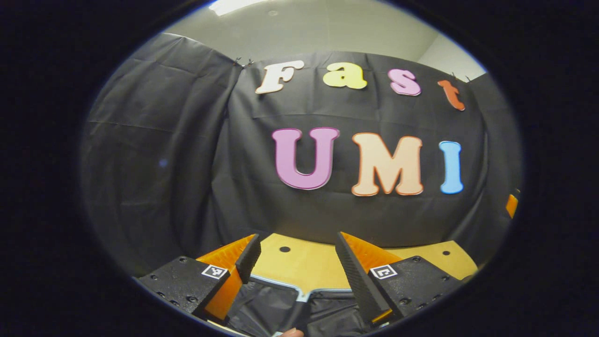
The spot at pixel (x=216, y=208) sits 78.3cm from the camera.
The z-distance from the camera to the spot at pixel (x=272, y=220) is 74.7cm.
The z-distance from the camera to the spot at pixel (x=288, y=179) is 68.9cm.
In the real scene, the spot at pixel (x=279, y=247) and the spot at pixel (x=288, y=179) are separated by 37.0cm, point to point.
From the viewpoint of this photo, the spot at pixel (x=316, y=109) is 64.3cm away.
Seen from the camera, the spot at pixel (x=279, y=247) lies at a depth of 61.9cm.
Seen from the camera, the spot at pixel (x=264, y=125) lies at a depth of 72.7cm.
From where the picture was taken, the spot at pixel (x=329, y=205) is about 64.1cm away.
